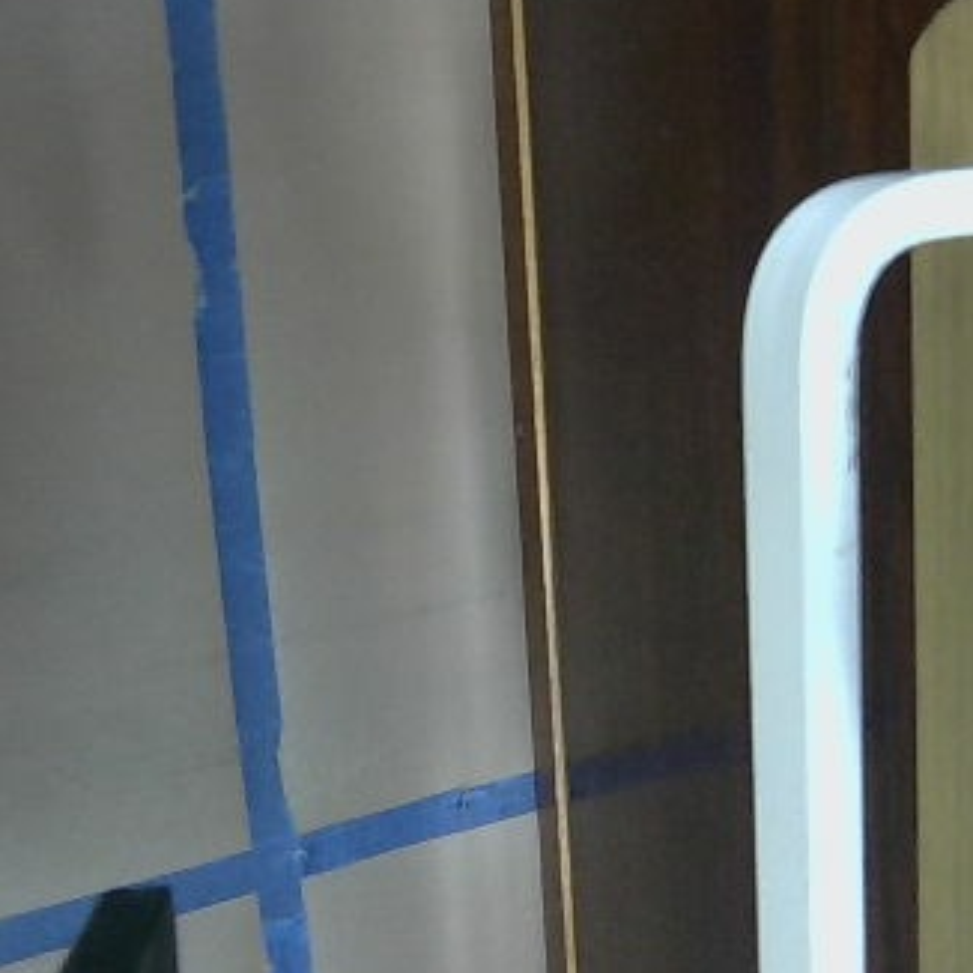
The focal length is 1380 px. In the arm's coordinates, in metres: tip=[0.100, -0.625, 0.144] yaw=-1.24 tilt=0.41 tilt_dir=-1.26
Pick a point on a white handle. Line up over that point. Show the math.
White handle: pixel (822, 261)
Spot straight below the gripper: (268, 611)
Error right in the image: about 0.024 m
Error up in the image: about 0.074 m
Image right, in the arm's axes = (cos(yaw), sin(yaw)) = (cos(-1.24), sin(-1.24)) = (0.325, -0.946)
Image up, in the arm's axes = (-sin(yaw), cos(yaw)) = (0.946, 0.325)
Move = error right * image right + error up * image up = 0.024 * (0.325, -0.946) + 0.074 * (0.946, 0.325) = (0.078, 0.001) m
New position = tip + move = (0.100, -0.625) + (0.078, 0.001) = (0.178, -0.624) m
Length of the move = sqrt(0.078^2 + 0.001^2) = 0.078 m
Lined up before the move (within 0.02 m)? 0.078 >= 0.02, so no
